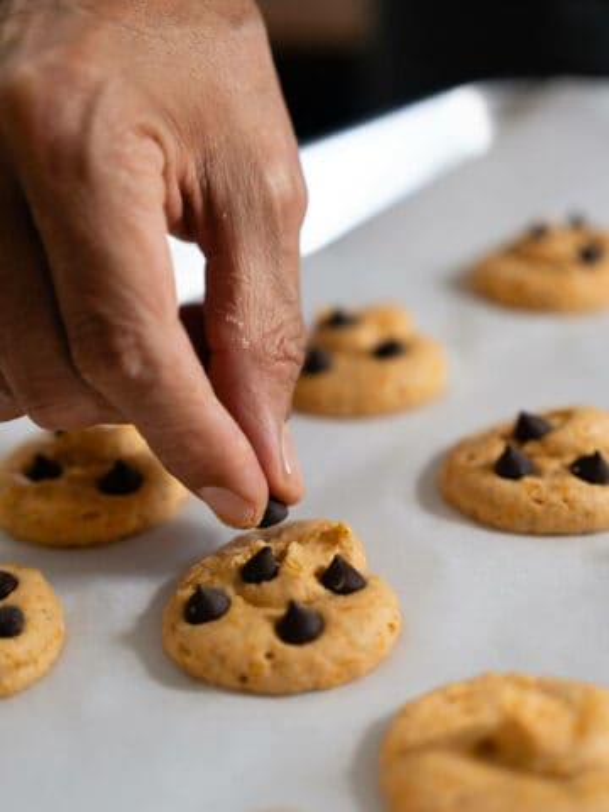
how long the cookie dough ball at <281, 611> in real life
a: 91 mm b: 51 mm c: 161 mm d: 29 mm
Answer: b
What distance separates the chocolate chip at <342, 577> from the camera?
a: 410 mm b: 213 mm
Answer: a
How far into the scene is the cookie dough ball at <281, 611>, counting from the camera?
a: 684 mm b: 406 mm
Answer: b
